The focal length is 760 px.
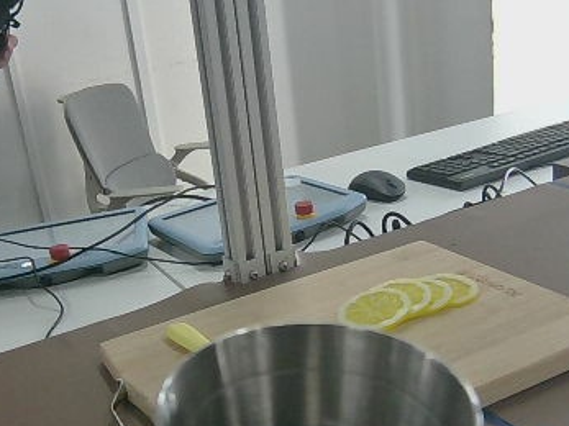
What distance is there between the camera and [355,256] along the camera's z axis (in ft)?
2.50

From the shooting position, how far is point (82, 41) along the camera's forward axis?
2503 millimetres

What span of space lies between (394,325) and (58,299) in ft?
1.87

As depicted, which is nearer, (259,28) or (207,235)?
(259,28)

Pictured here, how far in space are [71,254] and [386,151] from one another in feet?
2.42

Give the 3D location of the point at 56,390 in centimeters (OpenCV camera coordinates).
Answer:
(-17.6, 13.8, 58.0)

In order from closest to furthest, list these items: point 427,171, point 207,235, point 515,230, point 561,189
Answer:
point 515,230 → point 561,189 → point 207,235 → point 427,171

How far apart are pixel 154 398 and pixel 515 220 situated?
468 millimetres

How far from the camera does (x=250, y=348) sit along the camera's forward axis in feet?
0.69

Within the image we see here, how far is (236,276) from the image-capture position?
719 millimetres

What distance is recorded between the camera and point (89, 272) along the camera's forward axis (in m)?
1.08

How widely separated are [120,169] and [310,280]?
5.368 feet

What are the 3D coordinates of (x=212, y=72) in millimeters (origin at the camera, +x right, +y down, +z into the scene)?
(-63, -122, 667)

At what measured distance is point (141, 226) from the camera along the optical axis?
1182mm

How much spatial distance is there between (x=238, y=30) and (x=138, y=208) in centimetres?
65.3

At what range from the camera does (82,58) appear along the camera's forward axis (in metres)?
2.51

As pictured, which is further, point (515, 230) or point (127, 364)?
point (515, 230)

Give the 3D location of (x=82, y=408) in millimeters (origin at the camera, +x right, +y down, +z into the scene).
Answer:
(-148, 144, 549)

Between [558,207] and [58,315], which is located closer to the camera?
[558,207]

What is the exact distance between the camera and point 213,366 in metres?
0.21

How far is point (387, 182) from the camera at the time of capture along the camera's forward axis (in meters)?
1.28

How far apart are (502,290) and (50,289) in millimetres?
680

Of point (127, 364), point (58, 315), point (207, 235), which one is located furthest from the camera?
point (207, 235)
